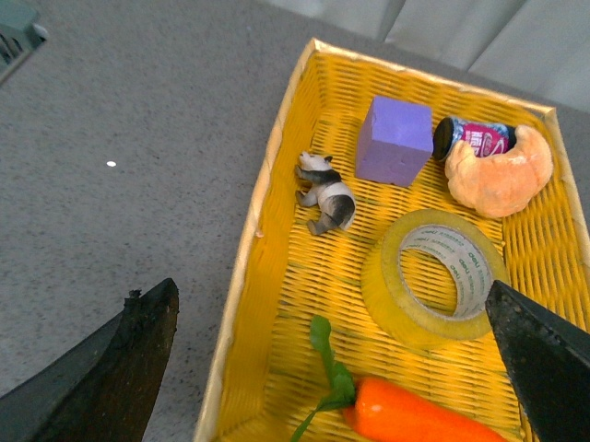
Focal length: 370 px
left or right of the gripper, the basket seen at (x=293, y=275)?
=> Left
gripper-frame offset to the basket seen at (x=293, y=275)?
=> 0.011 meters to the left, 0.128 meters down and 0.174 meters forward
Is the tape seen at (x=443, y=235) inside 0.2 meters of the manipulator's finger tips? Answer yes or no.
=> No
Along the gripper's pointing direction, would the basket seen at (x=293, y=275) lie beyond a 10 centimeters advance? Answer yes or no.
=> Yes
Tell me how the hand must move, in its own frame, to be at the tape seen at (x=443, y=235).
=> 0.120 meters to the right, 0.099 meters down and 0.193 meters forward
